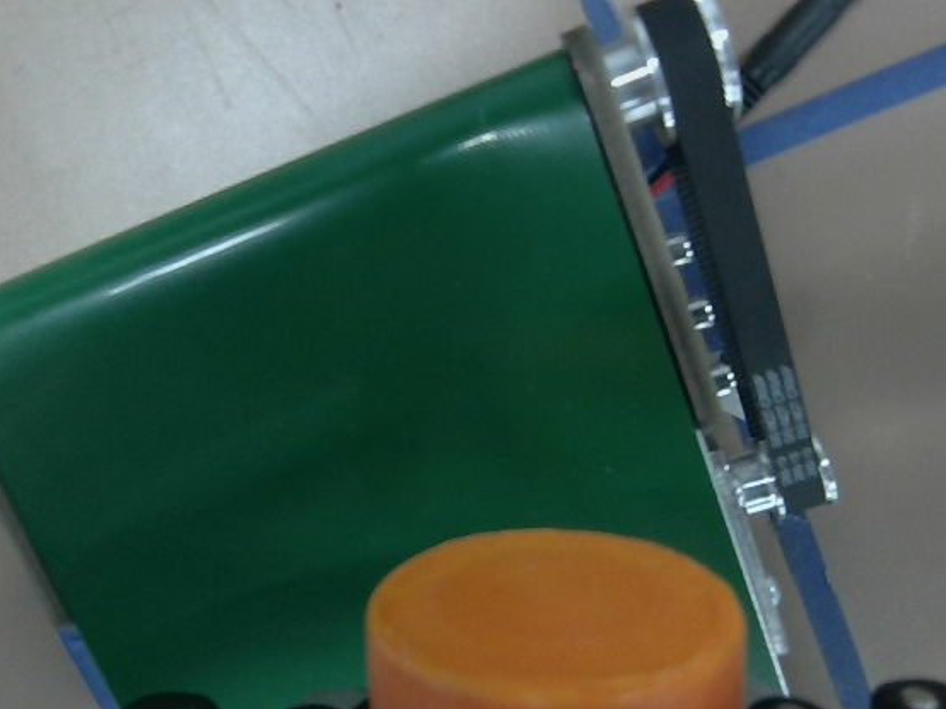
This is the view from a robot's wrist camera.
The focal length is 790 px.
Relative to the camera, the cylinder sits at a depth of 11.1 cm.
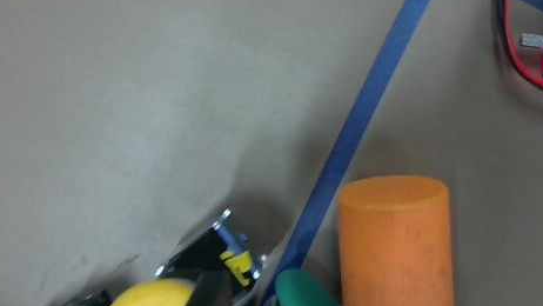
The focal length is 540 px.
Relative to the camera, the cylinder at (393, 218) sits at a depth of 20.6 cm.
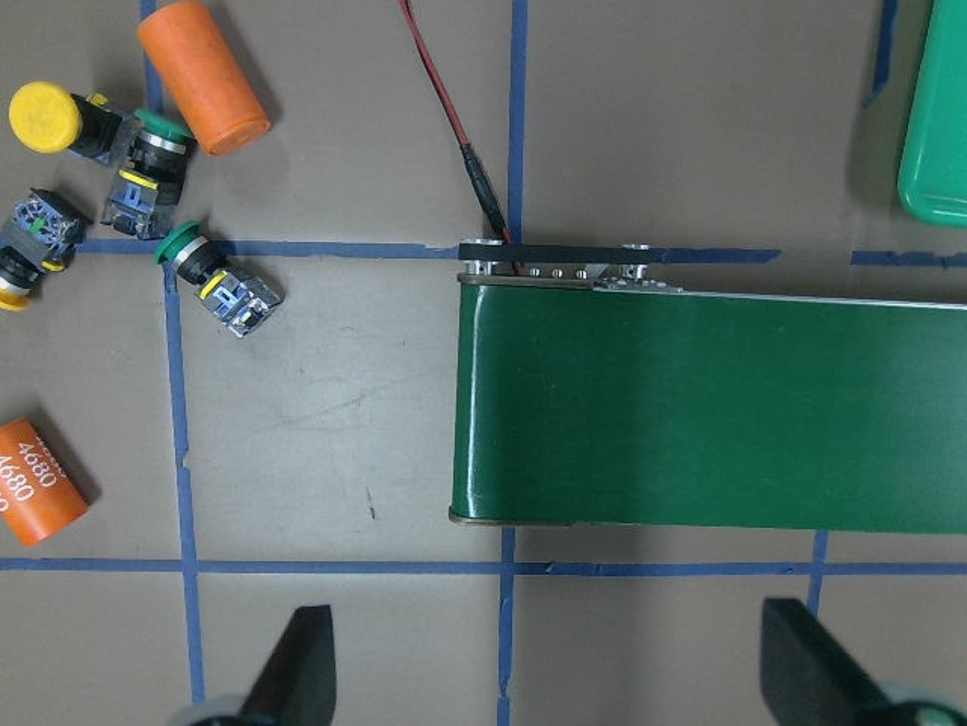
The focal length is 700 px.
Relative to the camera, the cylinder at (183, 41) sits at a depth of 42.0 cm.
